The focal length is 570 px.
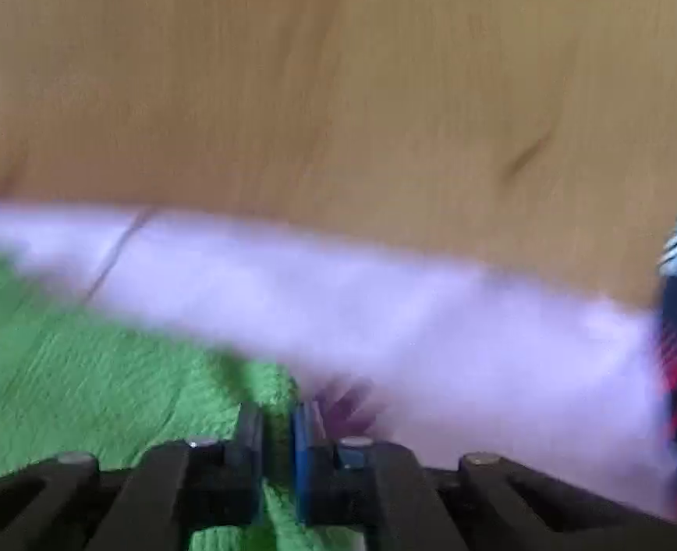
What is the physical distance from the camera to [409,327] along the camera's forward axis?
0.20m

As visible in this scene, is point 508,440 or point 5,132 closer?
point 508,440

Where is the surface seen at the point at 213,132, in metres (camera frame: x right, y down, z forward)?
(-0.046, -0.054, 0.205)

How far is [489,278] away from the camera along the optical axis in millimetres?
217

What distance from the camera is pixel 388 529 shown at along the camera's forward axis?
0.223ft

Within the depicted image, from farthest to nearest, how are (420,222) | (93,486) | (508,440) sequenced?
(420,222) → (508,440) → (93,486)

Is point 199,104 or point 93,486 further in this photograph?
point 199,104

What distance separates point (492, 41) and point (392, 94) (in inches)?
1.51

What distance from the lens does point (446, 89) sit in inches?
7.07

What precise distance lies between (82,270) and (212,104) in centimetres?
8.2

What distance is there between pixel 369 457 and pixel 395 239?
0.14 meters

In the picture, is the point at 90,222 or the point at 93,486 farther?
the point at 90,222

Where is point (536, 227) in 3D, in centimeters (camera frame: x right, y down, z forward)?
(7.4, -1.8, 20.3)

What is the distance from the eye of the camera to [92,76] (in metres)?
0.20

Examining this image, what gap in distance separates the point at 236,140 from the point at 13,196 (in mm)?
123

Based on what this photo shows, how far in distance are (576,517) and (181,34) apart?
0.18 metres

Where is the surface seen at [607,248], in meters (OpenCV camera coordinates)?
(0.103, -0.011, 0.200)

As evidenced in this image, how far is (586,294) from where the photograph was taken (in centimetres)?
21.1

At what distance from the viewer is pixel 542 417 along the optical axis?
0.557 feet

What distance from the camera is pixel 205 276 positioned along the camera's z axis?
0.689ft

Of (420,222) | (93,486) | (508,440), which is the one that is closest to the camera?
(93,486)

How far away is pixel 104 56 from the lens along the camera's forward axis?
0.627 ft

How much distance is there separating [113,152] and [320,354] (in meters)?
0.12
